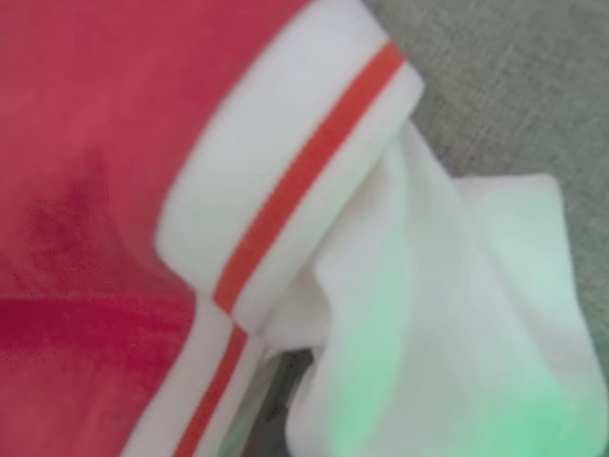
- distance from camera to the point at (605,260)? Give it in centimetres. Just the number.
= 9.1
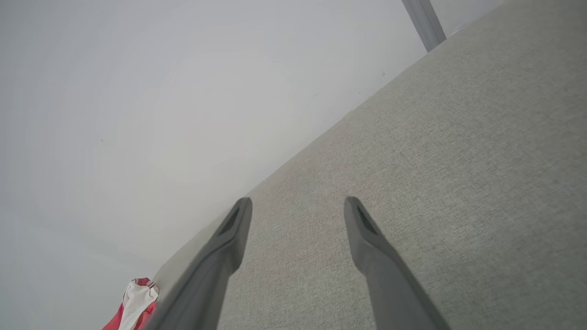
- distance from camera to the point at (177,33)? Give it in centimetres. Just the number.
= 48.7
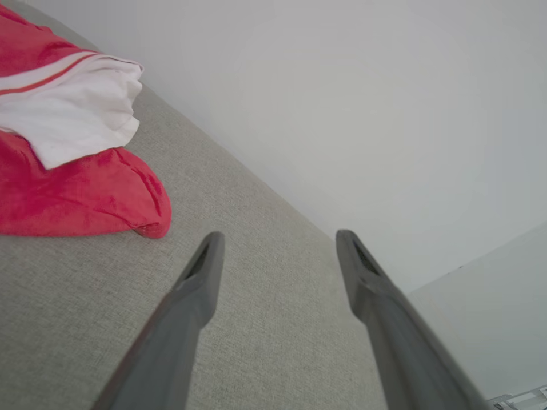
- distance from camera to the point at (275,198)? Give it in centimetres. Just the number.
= 40.8
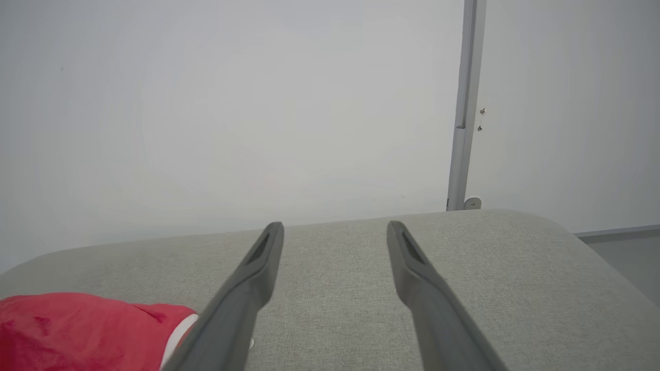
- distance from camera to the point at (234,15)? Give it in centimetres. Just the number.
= 45.0
